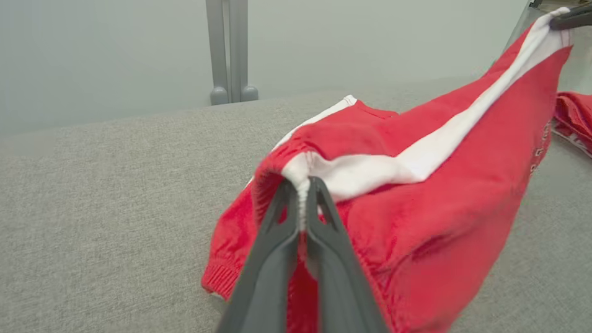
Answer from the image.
Quick one: depth of the spot at x=154, y=232?
0.224 metres
Does the spot at x=82, y=113 appear closer to the camera than the spot at x=445, y=51 in this picture?
yes
Estimate the distance between the camera and the spot at x=437, y=58.
0.940 metres
Give the 3D distance separating the spot at x=437, y=58 and the spot at x=88, y=212.
1.001 metres
Which is nearest the camera out of the spot at x=88, y=212 and the spot at x=46, y=86?
the spot at x=88, y=212
How far is the spot at x=32, y=48 from where the picture was taken?
0.502 metres
